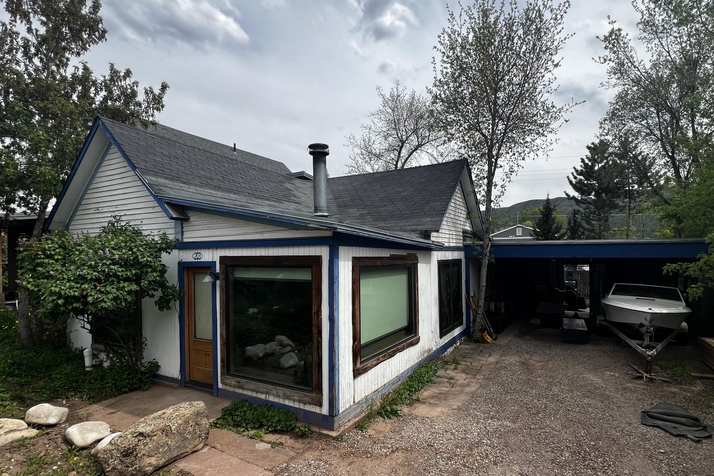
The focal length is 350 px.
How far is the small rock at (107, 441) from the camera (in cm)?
413.7
